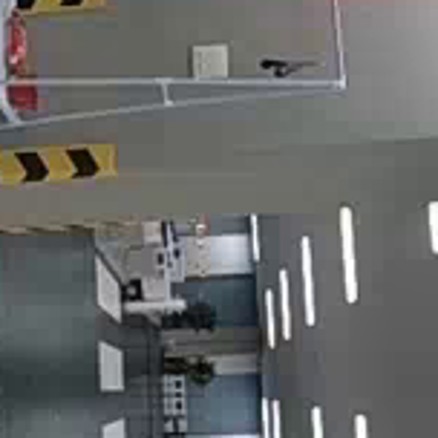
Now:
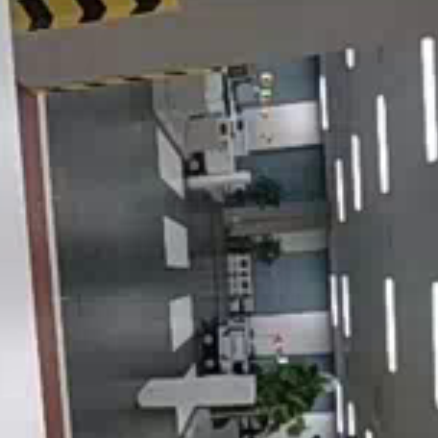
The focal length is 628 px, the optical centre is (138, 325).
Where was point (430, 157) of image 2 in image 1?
[350, 297]
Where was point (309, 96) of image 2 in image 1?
[242, 229]
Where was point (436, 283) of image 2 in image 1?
[359, 416]
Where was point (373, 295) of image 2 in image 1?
[302, 422]
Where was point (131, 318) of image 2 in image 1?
out of view
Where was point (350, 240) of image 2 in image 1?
[280, 367]
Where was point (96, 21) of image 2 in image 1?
[38, 181]
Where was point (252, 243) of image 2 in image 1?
[186, 364]
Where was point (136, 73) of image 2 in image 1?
[77, 222]
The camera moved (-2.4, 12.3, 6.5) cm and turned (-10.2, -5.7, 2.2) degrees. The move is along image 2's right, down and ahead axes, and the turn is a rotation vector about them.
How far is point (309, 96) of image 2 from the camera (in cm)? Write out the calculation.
Match in image 1: (242, 229)
Lens distortion: small
With the camera's turn undone = (242, 229) rotated by (10.2, 5.7, -2.2) degrees = (308, 101)
Disparity in y = 101 − 96 = 5 px, too small to triangulate
Estimated depth ≈ 877.2 cm
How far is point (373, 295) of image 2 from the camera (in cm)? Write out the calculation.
Match in image 1: (302, 422)
Lens distortion: small
With the camera's turn undone = (302, 422) rotated by (10.2, 5.7, -2.2) degrees = (370, 303)
Disparity in y = 303 − 295 = 8 px, too small to triangulate
Estimated depth ≈ 889.5 cm
